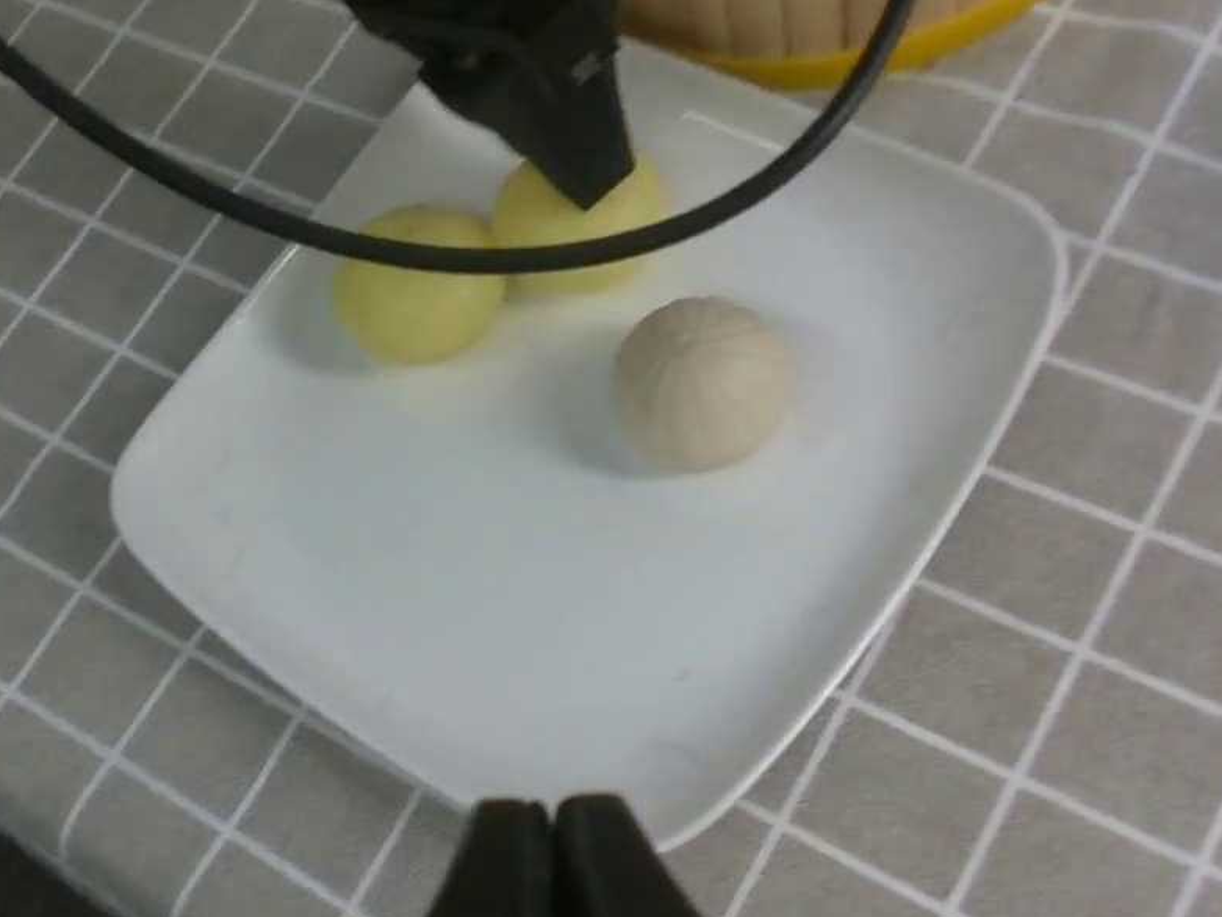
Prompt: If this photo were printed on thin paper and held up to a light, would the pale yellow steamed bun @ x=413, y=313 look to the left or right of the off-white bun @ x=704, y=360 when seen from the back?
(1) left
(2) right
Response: (2)

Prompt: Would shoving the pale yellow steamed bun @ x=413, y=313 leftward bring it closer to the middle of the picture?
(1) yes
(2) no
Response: (2)

